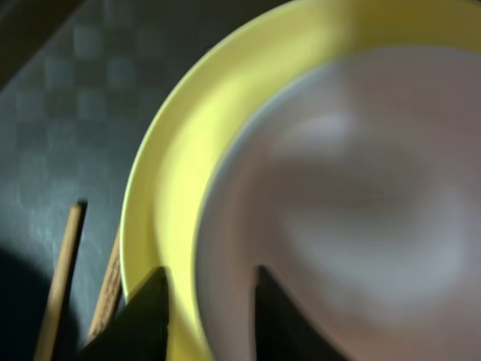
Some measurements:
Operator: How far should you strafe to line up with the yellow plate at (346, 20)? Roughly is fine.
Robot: 0.05 metres right
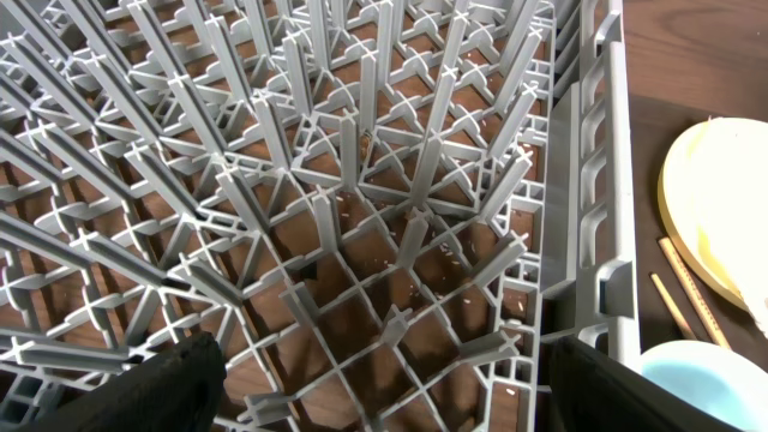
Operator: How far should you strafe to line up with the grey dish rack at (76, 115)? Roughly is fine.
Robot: 0.24 metres left
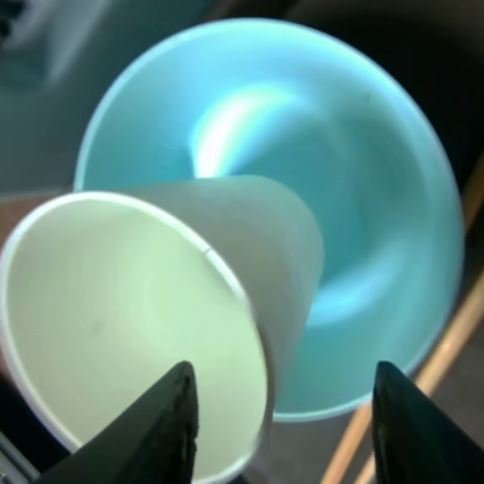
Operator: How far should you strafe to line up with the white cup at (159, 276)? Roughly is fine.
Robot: 0.04 metres left
